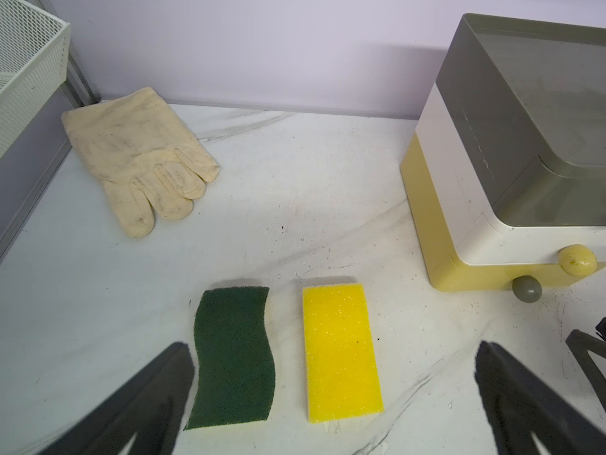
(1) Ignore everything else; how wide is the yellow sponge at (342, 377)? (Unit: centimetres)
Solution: 6.6
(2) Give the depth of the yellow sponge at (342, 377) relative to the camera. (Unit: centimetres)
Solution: 27.7
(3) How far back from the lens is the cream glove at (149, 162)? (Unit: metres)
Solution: 0.403
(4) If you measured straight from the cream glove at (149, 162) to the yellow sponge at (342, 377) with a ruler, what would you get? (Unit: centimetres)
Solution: 35.6
